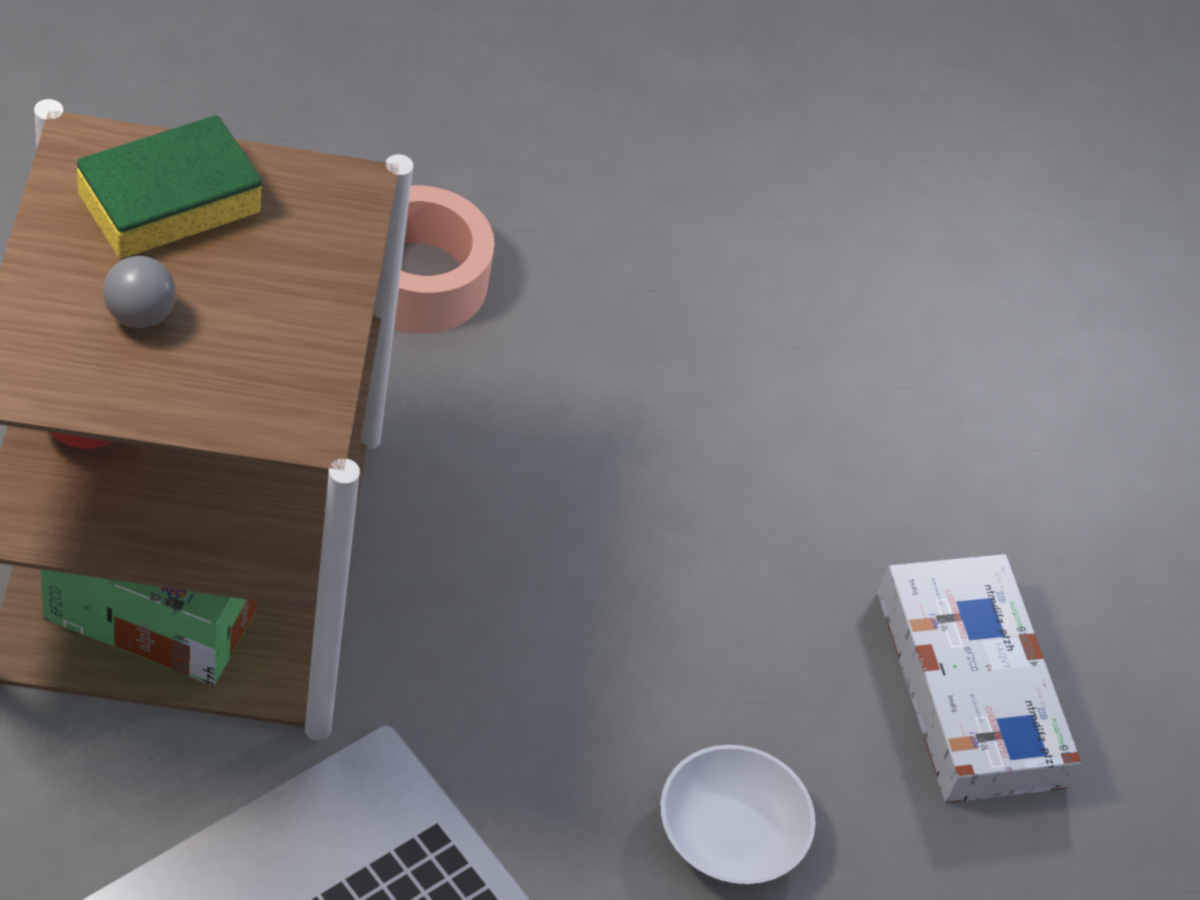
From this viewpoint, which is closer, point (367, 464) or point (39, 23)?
point (367, 464)

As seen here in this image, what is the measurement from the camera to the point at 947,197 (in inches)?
82.04

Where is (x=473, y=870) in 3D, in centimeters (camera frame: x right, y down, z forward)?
(-8.2, 27.3, 163.3)

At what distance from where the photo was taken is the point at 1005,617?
178.7cm

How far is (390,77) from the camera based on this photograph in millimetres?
2077

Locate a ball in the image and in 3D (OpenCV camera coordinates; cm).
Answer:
[139, 292], at (-27.0, -9.2, 147.5)

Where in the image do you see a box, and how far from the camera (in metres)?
[977,678], 1.752 metres

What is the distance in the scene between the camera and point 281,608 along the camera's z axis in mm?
1743

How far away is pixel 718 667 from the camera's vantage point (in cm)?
177.1

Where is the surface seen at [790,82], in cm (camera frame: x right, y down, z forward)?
(16.2, -31.3, 214.0)

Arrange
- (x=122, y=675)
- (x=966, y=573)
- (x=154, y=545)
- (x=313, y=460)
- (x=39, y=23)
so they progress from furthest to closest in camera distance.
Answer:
1. (x=39, y=23)
2. (x=966, y=573)
3. (x=122, y=675)
4. (x=154, y=545)
5. (x=313, y=460)

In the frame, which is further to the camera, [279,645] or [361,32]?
[361,32]

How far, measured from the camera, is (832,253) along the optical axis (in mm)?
2027

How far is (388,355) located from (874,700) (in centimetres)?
41.9

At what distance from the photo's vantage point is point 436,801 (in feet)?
5.45

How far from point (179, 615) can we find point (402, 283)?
355 mm

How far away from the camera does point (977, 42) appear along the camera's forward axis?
2.21m

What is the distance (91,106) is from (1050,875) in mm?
956

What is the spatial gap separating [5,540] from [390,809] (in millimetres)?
305
